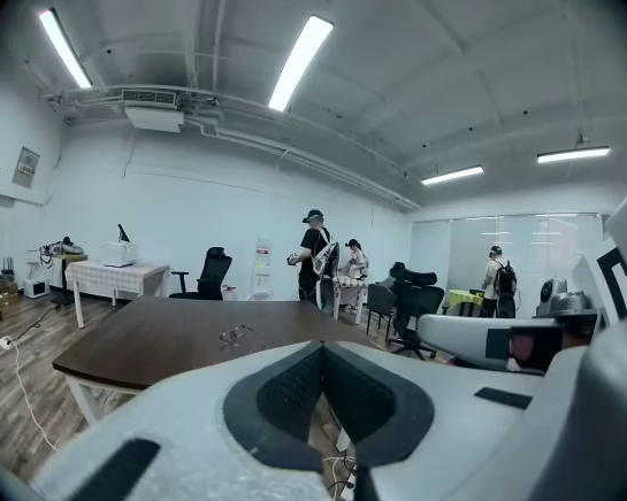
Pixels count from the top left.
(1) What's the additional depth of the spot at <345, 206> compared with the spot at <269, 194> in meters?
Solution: about 0.7 meters
